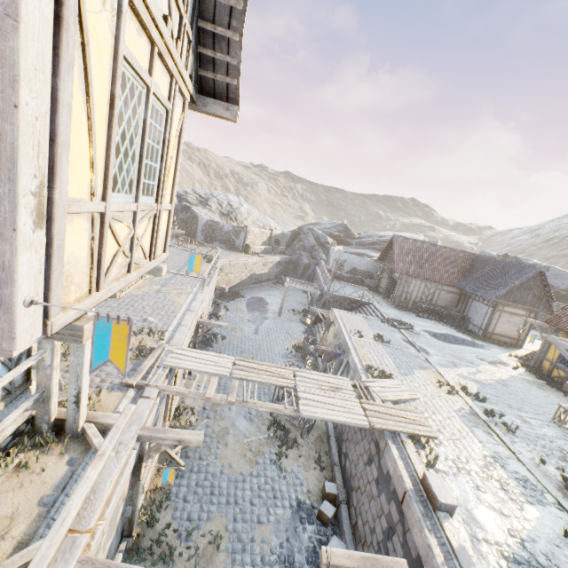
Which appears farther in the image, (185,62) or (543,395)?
(543,395)

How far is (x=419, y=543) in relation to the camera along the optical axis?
5684mm

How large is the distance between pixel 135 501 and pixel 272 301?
23.0m

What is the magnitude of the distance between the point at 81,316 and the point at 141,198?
1.86 m

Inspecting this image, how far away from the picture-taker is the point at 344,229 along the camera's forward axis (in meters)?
46.4

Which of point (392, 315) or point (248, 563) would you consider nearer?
point (248, 563)

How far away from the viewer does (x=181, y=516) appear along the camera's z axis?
7961mm

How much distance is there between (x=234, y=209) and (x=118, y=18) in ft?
135

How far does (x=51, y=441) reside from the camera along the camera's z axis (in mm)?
5648

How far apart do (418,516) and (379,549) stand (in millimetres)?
2008

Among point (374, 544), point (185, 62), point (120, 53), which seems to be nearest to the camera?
point (120, 53)

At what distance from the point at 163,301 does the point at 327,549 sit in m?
11.9

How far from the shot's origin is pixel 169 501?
27.1ft

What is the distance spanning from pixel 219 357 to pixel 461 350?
50.0 ft

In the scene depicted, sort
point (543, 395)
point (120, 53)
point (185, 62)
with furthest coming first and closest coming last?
point (543, 395) > point (185, 62) > point (120, 53)

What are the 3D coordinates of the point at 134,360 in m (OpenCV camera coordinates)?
(-4.68, 2.40, 8.89)

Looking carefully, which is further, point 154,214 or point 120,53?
point 154,214

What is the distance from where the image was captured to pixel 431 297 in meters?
24.5

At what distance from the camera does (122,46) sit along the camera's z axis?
255 cm

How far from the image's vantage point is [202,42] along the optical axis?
480 centimetres

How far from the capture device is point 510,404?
11953mm

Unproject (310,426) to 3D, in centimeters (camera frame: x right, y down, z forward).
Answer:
(109, 592, 1181)

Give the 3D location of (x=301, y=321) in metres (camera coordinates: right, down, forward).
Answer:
(1.53, 3.34, 25.14)
